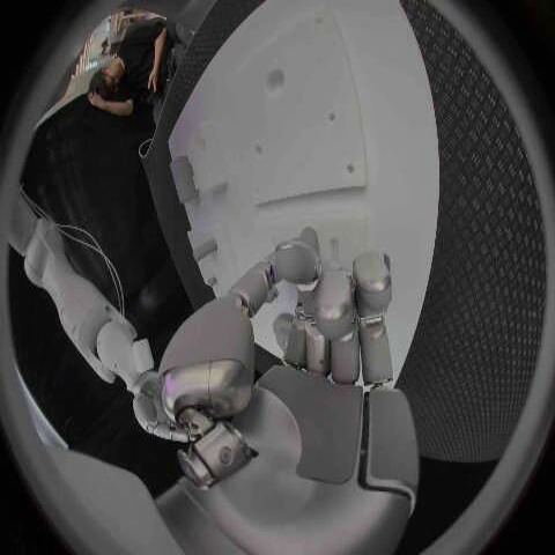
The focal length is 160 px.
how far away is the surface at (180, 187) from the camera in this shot That's 194 mm.
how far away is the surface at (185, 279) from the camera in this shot That's 490 mm.
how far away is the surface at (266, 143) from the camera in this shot That's 120 mm.
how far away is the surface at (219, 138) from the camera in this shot That's 152 mm.
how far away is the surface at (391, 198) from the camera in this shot That's 88 mm.
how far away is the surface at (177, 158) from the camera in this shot That's 186 mm.
